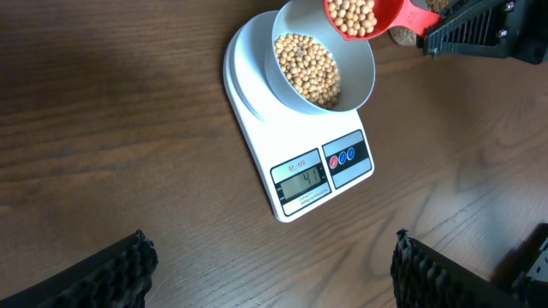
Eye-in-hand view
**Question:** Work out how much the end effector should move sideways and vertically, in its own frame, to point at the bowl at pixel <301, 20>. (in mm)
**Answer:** right 27 mm, then up 70 mm

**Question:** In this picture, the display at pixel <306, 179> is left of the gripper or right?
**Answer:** right

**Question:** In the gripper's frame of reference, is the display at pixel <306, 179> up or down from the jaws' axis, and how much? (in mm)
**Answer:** down 91 mm

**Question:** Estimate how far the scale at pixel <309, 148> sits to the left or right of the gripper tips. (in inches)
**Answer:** right 1.5 in

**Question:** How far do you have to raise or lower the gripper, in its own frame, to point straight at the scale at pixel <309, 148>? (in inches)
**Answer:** down 2.4 in

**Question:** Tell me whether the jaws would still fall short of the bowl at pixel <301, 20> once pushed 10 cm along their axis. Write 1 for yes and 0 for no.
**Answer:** 1

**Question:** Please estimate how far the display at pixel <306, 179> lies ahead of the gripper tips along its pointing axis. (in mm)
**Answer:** 197 mm

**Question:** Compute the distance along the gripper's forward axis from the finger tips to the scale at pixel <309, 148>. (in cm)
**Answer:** 21.6 cm

